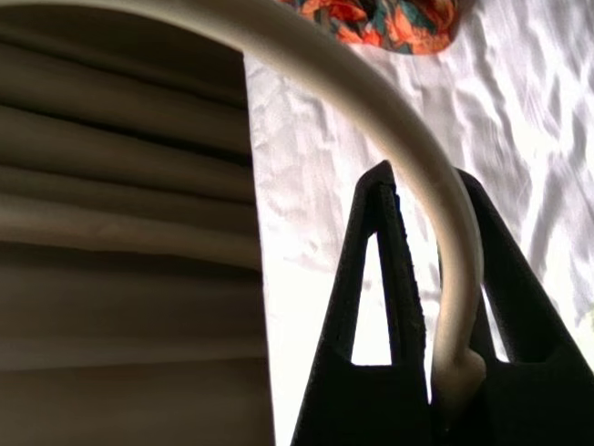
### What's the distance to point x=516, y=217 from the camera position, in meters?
0.562

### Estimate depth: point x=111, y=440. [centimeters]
145.9

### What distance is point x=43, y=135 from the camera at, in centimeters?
139.4

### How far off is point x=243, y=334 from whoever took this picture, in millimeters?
1701

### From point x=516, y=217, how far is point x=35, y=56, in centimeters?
123.6

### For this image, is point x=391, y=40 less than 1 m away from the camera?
yes

